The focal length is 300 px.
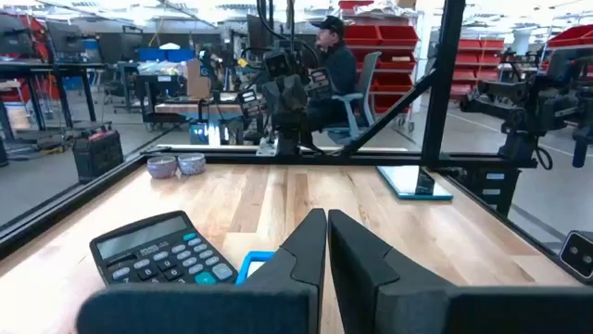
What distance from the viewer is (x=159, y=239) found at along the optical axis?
0.38 meters

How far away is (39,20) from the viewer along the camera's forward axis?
3.88 meters

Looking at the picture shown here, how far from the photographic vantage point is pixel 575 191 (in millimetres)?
2765

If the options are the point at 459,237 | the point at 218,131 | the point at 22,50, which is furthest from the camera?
the point at 22,50

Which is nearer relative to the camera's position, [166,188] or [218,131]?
[166,188]

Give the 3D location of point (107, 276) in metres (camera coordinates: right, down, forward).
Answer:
(-0.209, 0.117, 0.324)

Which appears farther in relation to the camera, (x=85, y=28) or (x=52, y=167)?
(x=85, y=28)

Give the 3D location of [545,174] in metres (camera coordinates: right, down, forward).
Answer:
(2.647, 0.053, 3.181)

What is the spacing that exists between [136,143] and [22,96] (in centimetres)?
192.5

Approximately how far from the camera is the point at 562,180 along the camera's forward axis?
3.04m

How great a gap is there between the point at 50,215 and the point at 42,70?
4.78 meters

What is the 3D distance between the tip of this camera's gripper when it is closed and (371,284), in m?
0.05

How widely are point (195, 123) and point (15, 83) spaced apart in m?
3.24

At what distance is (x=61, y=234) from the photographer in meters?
0.45

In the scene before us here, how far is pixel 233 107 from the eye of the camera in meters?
2.34

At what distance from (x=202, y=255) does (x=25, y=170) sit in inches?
158.21

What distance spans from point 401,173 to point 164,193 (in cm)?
53.6

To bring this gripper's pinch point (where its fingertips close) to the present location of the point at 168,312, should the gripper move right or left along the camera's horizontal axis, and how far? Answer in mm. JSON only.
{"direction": "left", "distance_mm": 26}

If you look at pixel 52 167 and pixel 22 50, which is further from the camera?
pixel 22 50

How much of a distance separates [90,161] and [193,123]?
117.3 centimetres

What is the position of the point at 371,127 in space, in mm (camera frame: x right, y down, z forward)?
(183, -107, 756)

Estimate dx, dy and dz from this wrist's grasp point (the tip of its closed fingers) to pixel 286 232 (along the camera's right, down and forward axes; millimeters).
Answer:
(-28, 78, 360)

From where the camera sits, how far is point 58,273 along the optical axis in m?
0.37

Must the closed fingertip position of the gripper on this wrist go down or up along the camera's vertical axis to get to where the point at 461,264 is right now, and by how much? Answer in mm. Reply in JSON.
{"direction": "down", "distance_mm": 108}

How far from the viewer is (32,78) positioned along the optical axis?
3.96m

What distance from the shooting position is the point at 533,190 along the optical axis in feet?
9.13

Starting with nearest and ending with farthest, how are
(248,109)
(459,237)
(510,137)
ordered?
(459,237), (248,109), (510,137)
